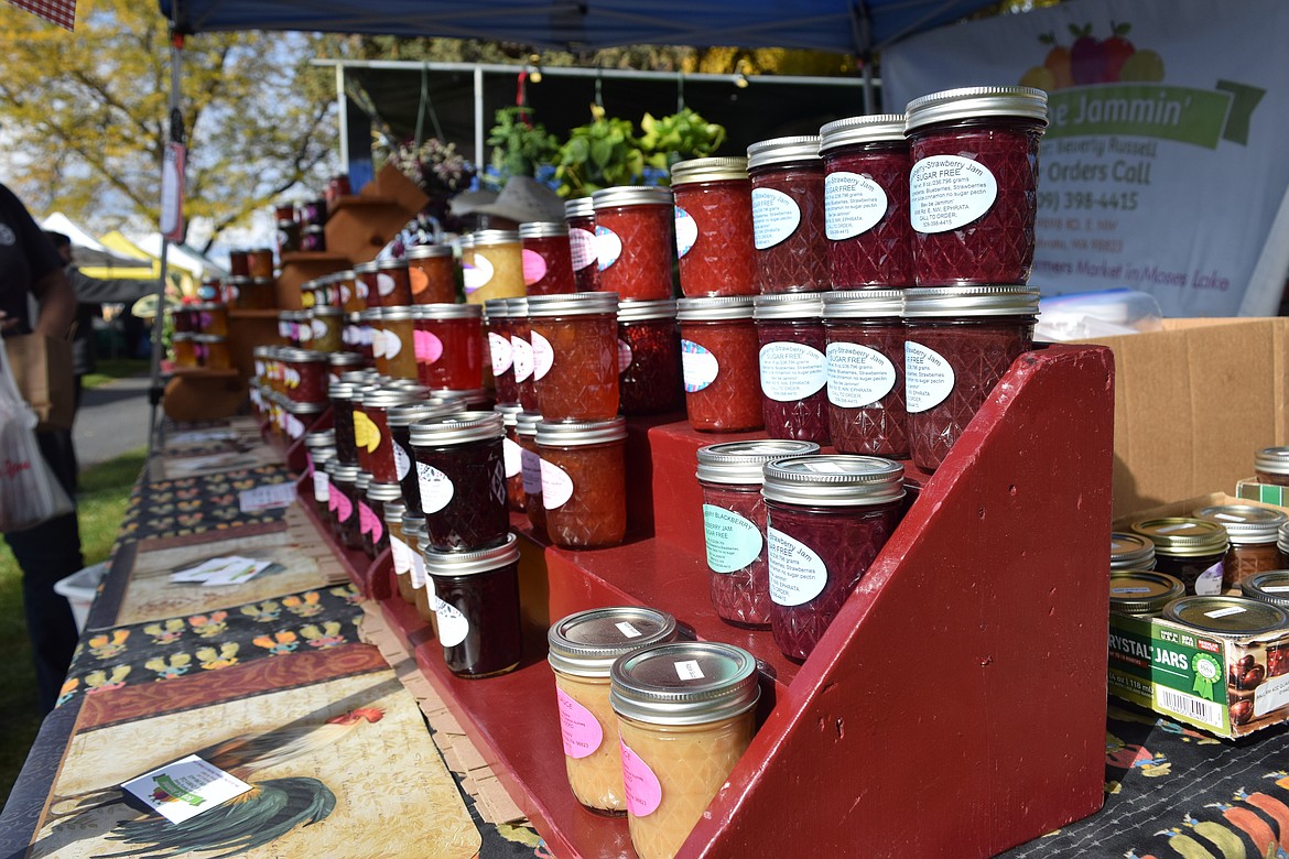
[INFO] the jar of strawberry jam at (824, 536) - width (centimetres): 6
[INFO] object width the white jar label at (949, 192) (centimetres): 5
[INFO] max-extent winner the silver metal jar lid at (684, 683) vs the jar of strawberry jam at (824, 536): jar of strawberry jam
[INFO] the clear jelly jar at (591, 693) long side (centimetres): 11
